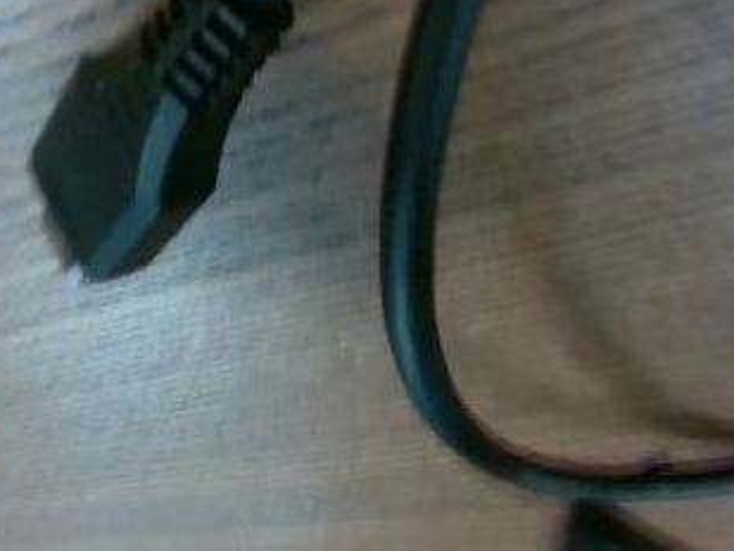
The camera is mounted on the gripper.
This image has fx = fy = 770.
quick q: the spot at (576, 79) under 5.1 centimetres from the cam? No.
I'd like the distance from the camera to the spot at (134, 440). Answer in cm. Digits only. 14.6
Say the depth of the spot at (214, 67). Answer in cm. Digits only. 7.7
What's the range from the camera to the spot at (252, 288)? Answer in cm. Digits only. 11.7
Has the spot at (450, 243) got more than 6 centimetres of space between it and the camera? Yes.
